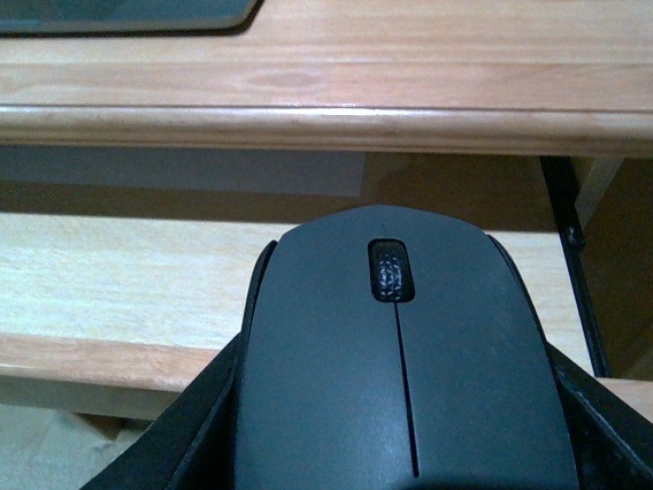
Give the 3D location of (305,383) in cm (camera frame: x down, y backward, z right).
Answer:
(2.3, -7.6, -0.3)

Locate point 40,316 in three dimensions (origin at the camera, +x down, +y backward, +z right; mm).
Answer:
(39, -252, -155)

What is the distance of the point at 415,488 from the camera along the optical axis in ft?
0.211

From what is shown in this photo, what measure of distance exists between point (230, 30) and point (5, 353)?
0.701 ft

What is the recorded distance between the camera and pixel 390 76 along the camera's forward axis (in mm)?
235

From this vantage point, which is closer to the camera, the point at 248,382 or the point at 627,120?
the point at 248,382

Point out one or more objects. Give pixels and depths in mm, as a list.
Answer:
- mouse (400,388): 74 mm

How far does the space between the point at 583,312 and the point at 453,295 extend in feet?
0.556

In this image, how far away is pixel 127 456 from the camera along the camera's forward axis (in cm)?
6.6

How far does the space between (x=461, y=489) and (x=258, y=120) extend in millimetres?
192

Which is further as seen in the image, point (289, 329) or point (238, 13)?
point (238, 13)

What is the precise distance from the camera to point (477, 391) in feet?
0.239

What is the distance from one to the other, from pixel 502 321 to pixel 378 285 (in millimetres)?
24

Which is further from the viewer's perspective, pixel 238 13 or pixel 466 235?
pixel 238 13

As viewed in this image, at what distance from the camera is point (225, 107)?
0.227 meters

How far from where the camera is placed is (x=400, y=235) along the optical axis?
0.320 feet

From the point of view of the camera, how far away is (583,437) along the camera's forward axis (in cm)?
7.4

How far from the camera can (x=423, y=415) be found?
7.0 centimetres
